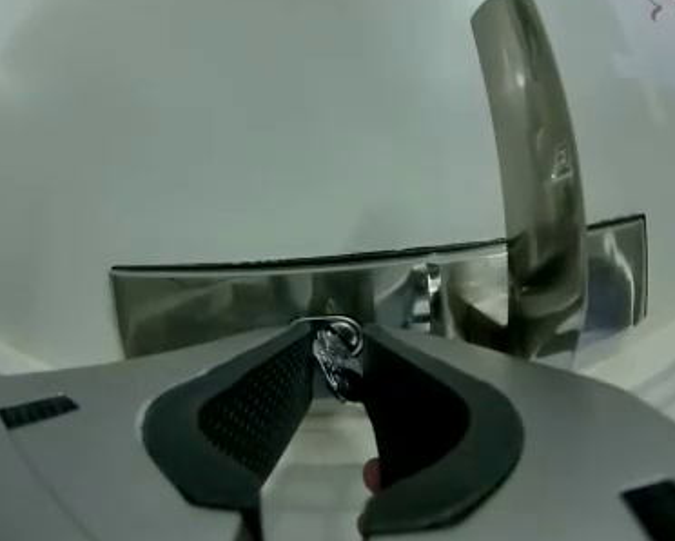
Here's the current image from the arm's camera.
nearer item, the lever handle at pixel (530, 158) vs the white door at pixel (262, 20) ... the lever handle
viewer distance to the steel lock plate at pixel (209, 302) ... 5 inches
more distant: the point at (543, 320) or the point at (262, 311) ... the point at (262, 311)
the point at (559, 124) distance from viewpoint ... 2 inches
